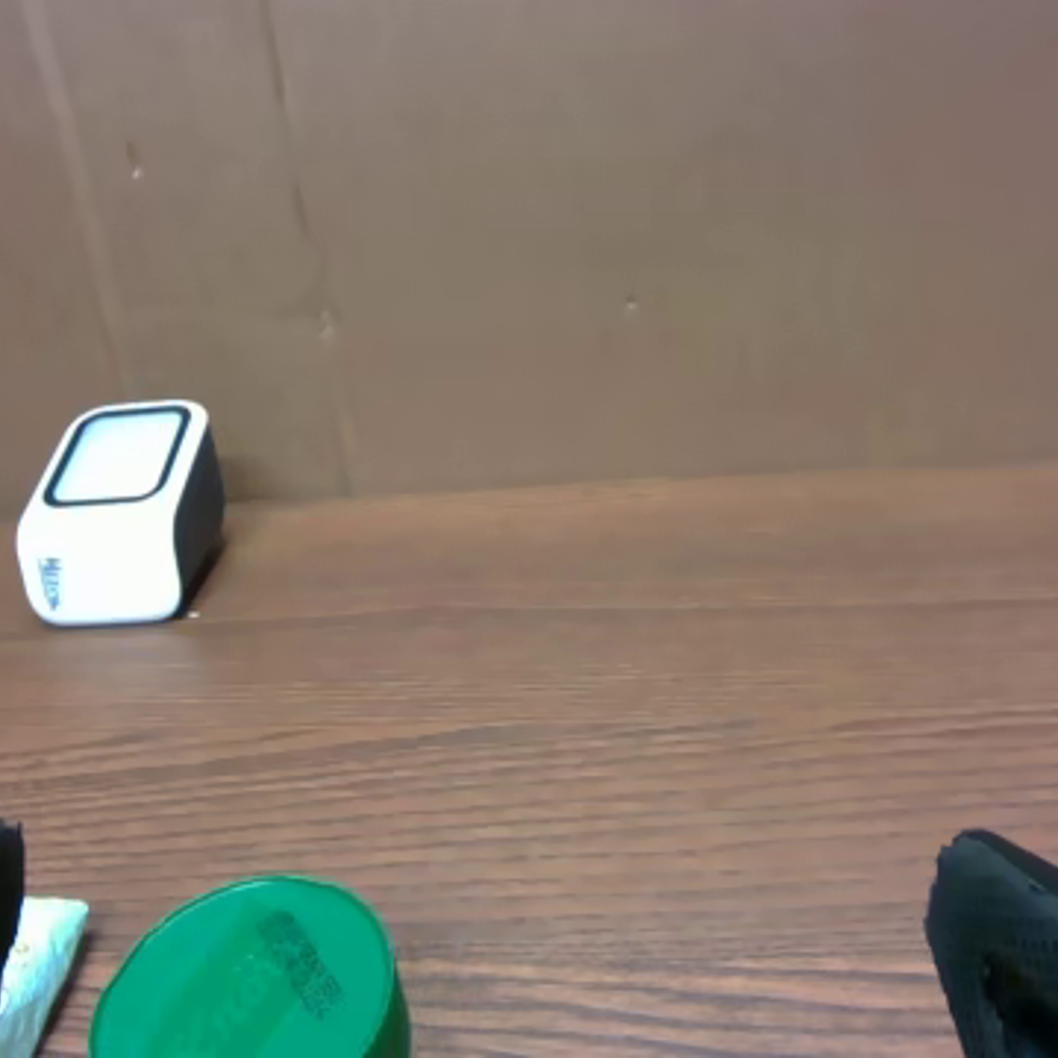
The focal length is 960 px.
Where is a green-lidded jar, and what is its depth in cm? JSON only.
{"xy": [257, 980], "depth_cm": 20.7}
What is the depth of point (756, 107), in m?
0.524
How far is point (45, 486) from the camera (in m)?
0.532
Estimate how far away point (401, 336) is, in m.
0.602
